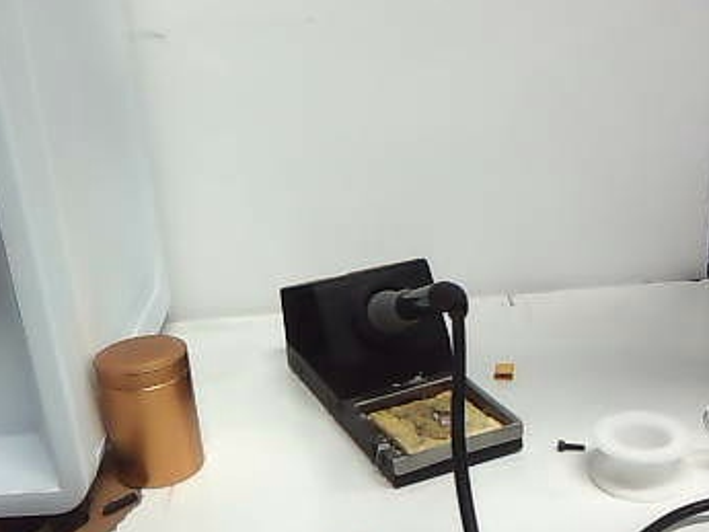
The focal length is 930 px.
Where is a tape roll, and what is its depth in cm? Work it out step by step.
Pixel: (636, 457)
Edges: (590, 445), (680, 463)
Apparent span = √((680 − 590)² + (463 − 445)²) = 92 px
Real span ≈ 4.0 cm
Depth = focal length × real span ÷ apparent span = 930 × 4.0 ÷ 92 = 40.4 cm
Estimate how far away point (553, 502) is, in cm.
43.4
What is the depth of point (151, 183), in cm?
61.9
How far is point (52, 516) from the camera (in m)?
0.451
